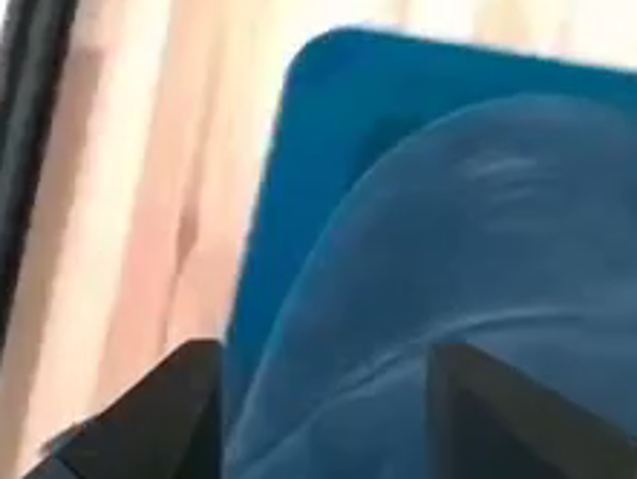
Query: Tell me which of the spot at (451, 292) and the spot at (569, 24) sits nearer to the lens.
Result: spot at (451, 292)
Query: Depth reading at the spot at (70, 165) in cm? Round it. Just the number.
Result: 35
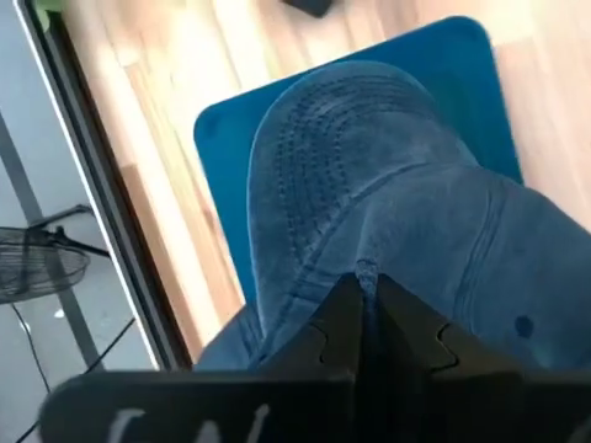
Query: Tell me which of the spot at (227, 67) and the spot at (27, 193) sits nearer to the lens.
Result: spot at (227, 67)
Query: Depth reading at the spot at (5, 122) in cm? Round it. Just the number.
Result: 148
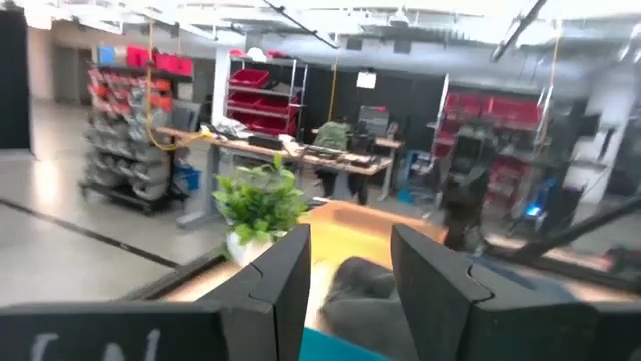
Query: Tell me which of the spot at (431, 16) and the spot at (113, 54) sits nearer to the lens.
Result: spot at (113, 54)
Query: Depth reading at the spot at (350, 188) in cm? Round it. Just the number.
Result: 250
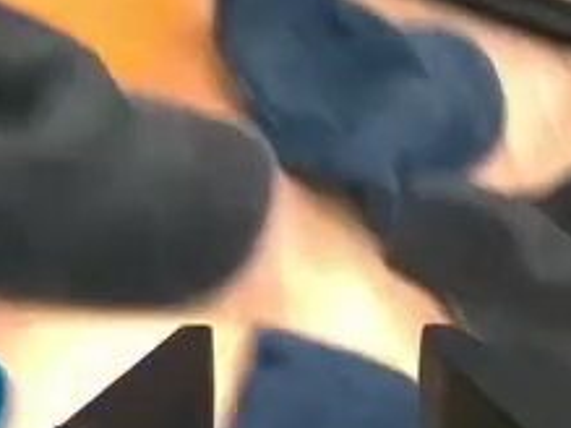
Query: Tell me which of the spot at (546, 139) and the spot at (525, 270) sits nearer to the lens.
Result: spot at (525, 270)
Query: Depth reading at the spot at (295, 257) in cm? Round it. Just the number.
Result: 43
